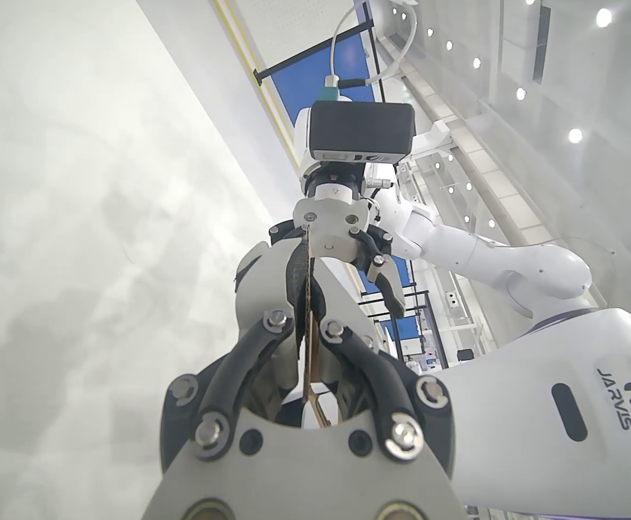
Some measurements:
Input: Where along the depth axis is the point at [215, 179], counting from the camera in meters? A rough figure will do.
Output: 0.5 metres
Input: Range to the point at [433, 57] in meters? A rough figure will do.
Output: 5.6 metres
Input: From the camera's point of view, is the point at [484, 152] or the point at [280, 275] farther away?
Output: the point at [484, 152]
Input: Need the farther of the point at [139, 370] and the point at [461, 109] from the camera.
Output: the point at [461, 109]
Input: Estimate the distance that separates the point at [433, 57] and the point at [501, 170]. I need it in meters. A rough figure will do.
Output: 3.1 metres
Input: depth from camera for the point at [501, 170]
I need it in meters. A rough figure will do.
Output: 4.8 metres
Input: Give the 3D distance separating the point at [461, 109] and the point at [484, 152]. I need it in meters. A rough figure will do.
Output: 1.1 metres
